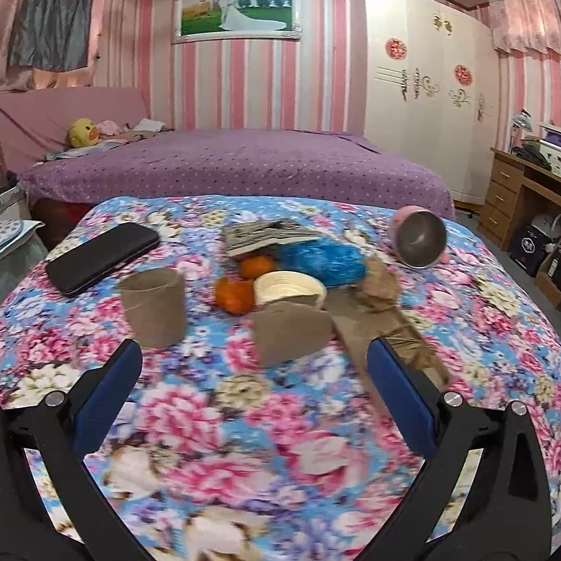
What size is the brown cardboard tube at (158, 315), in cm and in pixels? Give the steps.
True size ≈ 6.5 cm
Edge pixels: (148, 269), (166, 348)
Apparent size = √((166 - 148)² + (348 - 269)²) = 81 px
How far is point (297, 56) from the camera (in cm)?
219.4
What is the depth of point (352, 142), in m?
1.636
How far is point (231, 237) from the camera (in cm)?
31.0
